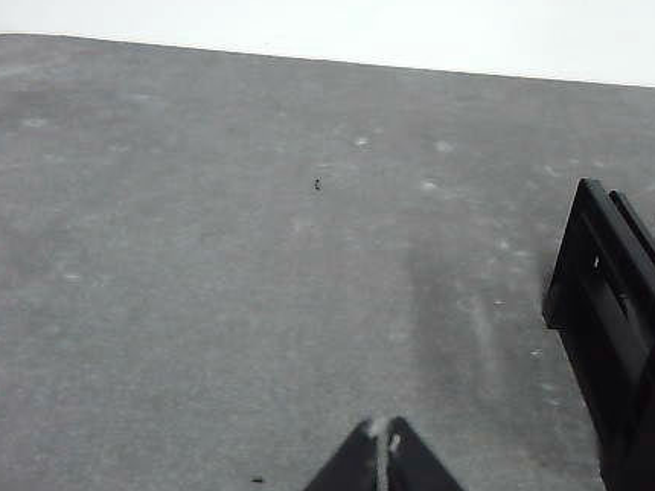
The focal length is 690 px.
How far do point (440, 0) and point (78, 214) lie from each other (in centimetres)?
41.9

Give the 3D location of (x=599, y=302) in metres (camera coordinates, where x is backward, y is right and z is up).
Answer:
(-0.292, 0.118, -0.025)

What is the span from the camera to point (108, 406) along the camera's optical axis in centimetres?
29.0

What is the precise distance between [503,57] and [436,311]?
0.43 metres

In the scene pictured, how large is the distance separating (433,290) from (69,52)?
1.577 ft

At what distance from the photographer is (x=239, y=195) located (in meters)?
0.46

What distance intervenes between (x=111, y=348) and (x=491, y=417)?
0.565ft

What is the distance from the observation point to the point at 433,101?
2.093ft

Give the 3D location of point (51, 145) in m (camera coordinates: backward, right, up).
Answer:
(-0.506, -0.192, 0.069)

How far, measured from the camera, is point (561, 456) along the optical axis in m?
0.27

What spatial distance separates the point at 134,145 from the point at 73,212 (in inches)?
4.00

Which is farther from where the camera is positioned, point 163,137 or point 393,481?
point 163,137

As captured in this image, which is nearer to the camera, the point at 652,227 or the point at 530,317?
the point at 530,317

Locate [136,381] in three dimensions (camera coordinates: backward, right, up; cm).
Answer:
(-30.2, -8.1, -5.9)

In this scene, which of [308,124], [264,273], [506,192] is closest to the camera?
[264,273]

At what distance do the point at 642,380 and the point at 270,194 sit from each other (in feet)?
0.92

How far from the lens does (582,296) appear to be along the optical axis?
311 millimetres

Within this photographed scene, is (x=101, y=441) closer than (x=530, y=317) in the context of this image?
Yes

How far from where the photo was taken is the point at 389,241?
416mm

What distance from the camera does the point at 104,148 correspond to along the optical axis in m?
0.51

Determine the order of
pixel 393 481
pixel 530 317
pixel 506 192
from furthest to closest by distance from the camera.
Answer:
pixel 506 192, pixel 530 317, pixel 393 481

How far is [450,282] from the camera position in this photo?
37.9 cm

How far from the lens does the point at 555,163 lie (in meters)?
0.53
